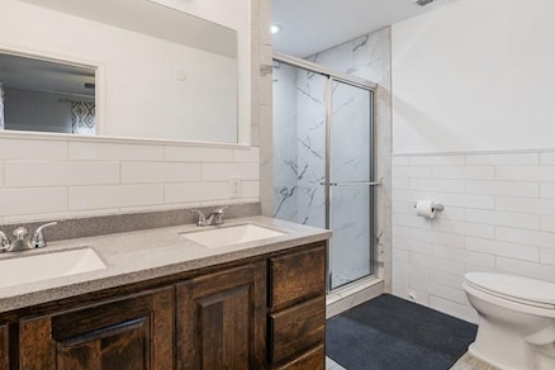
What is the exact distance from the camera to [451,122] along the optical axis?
2432 millimetres

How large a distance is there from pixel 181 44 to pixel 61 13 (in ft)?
1.79

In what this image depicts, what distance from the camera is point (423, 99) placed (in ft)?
8.43

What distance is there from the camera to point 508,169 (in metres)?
2.19

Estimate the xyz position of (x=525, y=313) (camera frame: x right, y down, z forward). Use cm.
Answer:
(126, 65, 173)

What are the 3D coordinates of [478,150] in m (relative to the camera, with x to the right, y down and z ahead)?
(1.41, -0.26, 2.31)

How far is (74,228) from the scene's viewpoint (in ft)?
3.95

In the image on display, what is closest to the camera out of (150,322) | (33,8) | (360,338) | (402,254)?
(150,322)

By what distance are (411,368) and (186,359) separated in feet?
4.61

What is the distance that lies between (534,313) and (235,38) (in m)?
2.17

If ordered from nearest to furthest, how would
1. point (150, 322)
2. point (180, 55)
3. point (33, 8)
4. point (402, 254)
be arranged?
point (150, 322)
point (33, 8)
point (180, 55)
point (402, 254)

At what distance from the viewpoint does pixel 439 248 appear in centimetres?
254

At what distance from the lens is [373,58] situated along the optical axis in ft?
9.46

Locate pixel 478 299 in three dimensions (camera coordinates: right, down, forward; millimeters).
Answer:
(1123, 642, 1876)

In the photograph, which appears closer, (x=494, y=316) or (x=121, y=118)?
(x=121, y=118)

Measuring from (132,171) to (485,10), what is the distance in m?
2.57

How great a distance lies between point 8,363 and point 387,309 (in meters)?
2.44

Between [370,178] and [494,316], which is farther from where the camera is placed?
[370,178]

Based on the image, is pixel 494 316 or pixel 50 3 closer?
pixel 50 3

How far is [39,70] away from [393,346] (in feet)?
7.90

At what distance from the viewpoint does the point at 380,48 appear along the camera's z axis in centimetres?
281

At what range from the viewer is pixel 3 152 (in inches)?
41.9

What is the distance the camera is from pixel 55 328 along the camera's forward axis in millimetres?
753
